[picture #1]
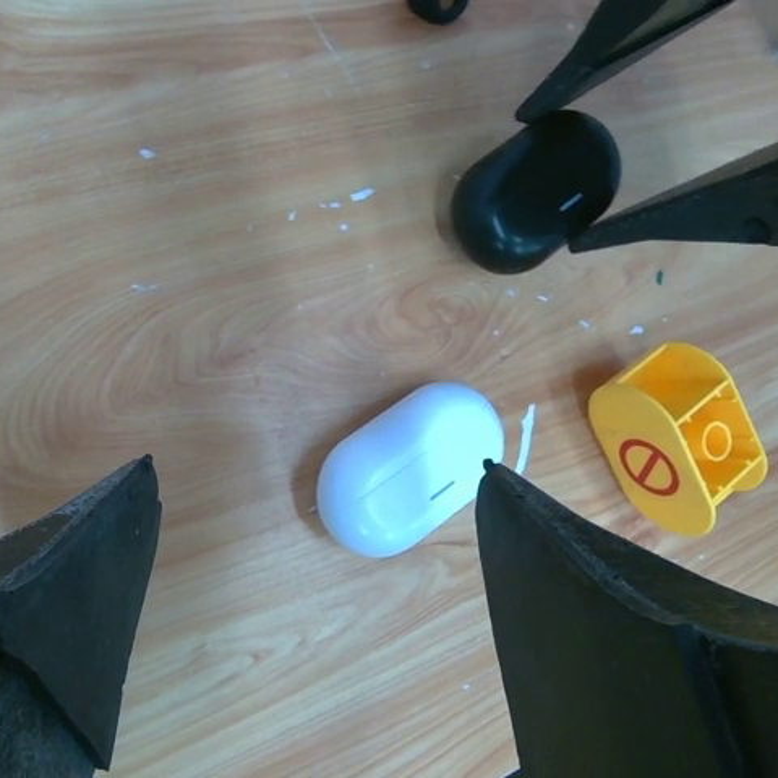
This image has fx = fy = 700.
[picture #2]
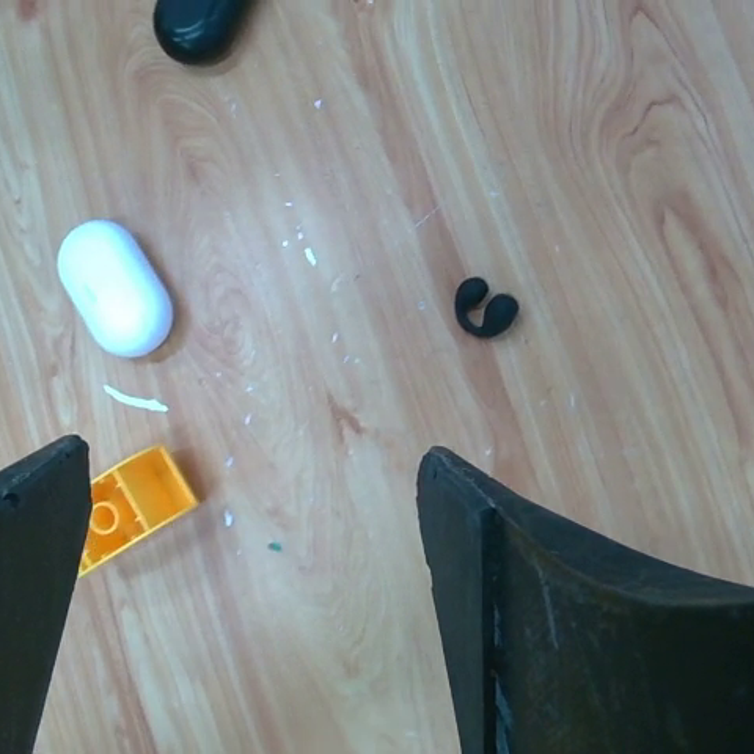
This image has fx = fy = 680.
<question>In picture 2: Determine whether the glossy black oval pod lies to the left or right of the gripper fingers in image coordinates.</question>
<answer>left</answer>
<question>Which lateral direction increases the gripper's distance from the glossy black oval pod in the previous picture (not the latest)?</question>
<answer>left</answer>
